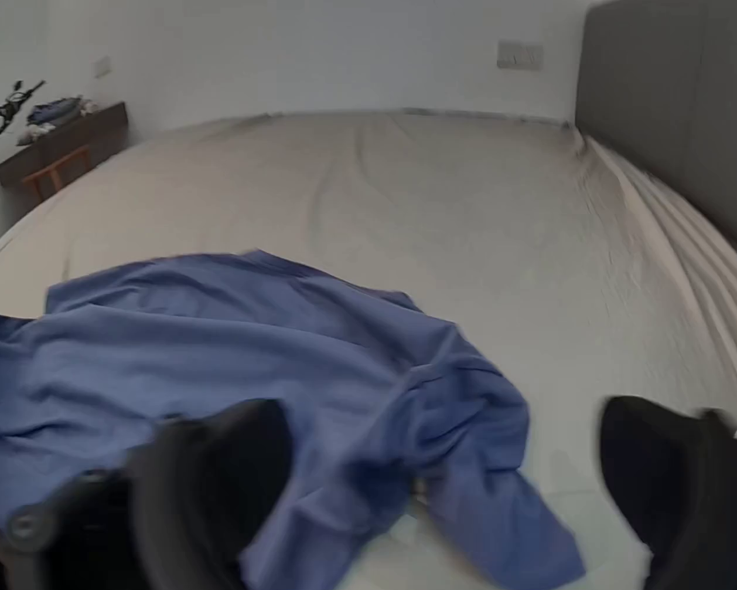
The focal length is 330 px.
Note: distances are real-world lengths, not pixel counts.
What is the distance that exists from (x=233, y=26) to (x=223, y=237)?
121.3 centimetres

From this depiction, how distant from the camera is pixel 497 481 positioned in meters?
0.163

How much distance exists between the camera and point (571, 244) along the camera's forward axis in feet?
1.222

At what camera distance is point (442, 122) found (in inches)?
37.15

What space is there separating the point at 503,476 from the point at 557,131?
1.085 meters

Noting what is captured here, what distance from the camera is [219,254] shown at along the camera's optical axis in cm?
40.3

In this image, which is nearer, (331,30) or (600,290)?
(600,290)

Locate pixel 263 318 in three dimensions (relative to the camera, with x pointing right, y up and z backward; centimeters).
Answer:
(-10.3, -2.4, -32.1)

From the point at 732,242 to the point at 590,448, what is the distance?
48.1 cm

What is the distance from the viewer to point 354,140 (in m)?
0.822

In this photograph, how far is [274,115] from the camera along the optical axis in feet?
4.102

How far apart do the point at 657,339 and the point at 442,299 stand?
0.222 metres

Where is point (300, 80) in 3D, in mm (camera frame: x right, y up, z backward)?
(-319, 842, -1153)

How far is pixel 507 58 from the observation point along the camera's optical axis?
3.041ft

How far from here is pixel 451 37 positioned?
93.3 cm

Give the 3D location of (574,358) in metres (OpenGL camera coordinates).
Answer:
(0.172, -0.060, -0.245)

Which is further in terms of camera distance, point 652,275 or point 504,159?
point 504,159

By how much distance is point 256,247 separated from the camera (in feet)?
1.452

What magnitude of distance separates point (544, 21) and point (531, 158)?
722mm

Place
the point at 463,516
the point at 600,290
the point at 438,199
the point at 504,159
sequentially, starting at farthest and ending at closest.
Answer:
1. the point at 504,159
2. the point at 438,199
3. the point at 600,290
4. the point at 463,516

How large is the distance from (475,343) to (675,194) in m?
0.592

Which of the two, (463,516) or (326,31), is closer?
(463,516)

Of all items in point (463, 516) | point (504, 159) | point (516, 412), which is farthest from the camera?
point (504, 159)
